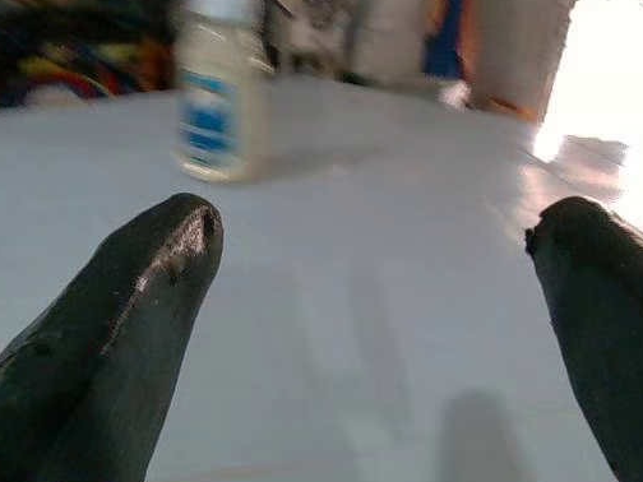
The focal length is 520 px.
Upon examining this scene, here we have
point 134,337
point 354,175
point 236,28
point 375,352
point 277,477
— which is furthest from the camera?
point 354,175

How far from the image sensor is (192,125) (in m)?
0.356

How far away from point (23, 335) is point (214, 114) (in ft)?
0.982

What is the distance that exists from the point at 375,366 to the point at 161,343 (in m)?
0.154

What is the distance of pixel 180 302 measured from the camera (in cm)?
8.5

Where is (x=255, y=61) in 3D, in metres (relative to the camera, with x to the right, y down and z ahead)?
(-0.044, -0.119, 0.339)

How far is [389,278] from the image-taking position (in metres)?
0.283

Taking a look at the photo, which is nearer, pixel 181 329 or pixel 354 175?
pixel 181 329

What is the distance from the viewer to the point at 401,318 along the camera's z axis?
9.92 inches

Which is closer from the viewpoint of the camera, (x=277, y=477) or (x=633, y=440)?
(x=633, y=440)

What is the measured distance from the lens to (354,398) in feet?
0.663

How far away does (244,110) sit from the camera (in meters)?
0.350

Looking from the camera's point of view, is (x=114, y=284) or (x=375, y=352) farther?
(x=375, y=352)

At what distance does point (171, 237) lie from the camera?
0.083 metres

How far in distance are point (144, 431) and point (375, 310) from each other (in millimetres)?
187

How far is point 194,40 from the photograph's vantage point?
13.06 inches

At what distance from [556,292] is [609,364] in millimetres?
18

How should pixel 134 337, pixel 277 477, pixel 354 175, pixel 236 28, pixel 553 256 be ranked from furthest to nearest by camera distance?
pixel 354 175 → pixel 236 28 → pixel 277 477 → pixel 553 256 → pixel 134 337

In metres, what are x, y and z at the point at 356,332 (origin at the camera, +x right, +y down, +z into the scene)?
(0.016, 0.041, 0.238)

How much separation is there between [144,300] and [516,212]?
1.224 feet

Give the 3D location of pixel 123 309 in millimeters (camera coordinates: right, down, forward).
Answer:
(-25, 8, 66)

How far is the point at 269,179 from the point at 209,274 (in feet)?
0.982

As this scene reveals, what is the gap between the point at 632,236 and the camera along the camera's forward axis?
0.082 meters
